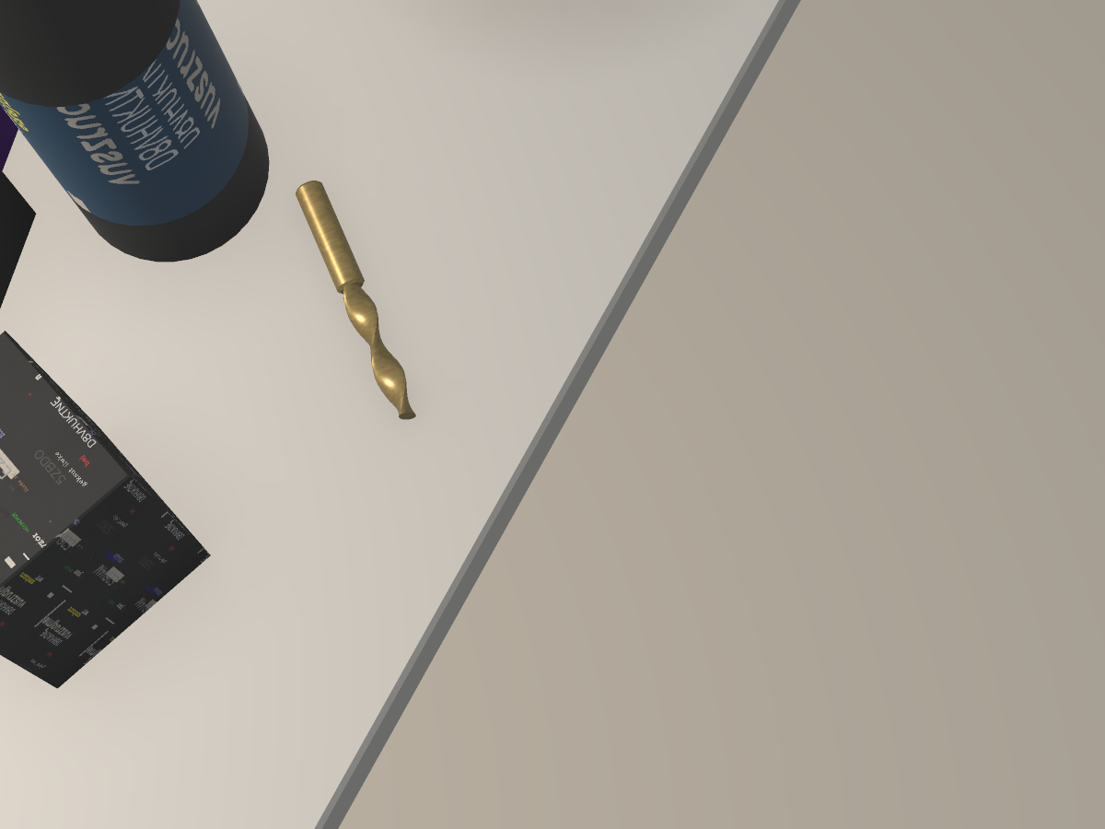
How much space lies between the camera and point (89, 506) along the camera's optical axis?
2.518ft

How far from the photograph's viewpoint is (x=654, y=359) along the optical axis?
5.213 ft

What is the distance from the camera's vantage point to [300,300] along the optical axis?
90.9 cm

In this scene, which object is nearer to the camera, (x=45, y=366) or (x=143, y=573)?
(x=143, y=573)

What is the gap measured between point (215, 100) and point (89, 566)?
16.9 centimetres

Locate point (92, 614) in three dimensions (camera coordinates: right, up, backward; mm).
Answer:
(-162, -71, -842)

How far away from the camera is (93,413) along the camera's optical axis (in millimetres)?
903

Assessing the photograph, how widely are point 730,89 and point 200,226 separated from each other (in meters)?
0.209

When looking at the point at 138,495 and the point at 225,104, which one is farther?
the point at 225,104

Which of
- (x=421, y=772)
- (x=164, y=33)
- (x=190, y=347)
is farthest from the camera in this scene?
(x=421, y=772)

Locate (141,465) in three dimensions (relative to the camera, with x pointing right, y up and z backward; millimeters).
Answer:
(-154, -19, -896)

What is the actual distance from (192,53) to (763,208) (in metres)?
0.852

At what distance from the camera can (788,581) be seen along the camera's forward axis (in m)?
1.541

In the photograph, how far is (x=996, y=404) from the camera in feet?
5.125

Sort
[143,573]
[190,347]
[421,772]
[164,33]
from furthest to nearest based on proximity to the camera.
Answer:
1. [421,772]
2. [190,347]
3. [143,573]
4. [164,33]

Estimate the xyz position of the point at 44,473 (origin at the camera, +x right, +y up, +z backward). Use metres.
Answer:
(-0.164, -0.019, -0.772)

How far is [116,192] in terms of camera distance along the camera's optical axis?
847 mm

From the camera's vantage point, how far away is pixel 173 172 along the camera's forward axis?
2.768ft

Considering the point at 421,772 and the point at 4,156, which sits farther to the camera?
the point at 421,772

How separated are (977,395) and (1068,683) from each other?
19.6 cm

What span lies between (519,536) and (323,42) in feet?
2.193

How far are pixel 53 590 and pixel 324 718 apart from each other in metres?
0.119

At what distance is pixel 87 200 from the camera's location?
34.03 inches
